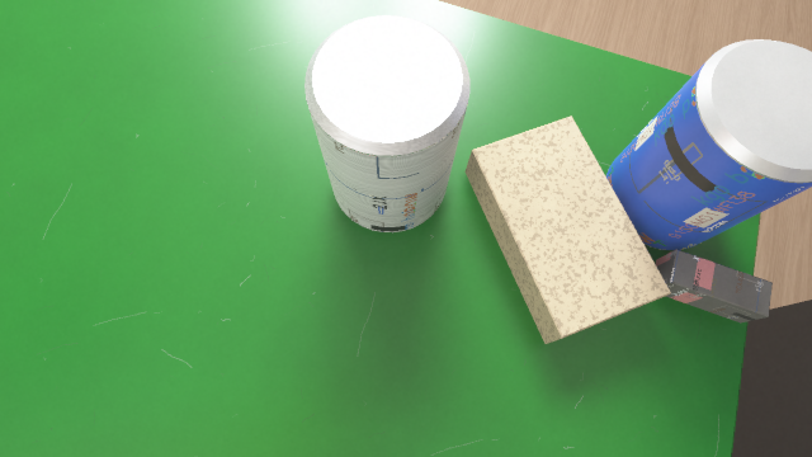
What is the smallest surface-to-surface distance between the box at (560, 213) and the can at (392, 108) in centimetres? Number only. 1.3
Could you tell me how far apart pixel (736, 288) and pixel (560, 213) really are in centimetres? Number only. 10.7
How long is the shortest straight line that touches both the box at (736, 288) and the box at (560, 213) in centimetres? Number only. 0.7
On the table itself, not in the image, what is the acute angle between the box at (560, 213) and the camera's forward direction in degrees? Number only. 25
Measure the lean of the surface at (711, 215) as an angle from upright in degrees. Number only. 0
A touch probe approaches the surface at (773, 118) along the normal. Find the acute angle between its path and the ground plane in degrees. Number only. 90
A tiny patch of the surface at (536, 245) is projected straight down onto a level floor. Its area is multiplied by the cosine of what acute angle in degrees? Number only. 0
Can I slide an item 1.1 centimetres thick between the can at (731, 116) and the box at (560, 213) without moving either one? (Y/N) N
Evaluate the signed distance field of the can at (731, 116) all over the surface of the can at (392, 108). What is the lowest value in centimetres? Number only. 10.2
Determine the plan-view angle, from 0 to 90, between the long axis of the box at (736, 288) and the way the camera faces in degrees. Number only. 73
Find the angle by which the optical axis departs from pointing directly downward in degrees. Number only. 19
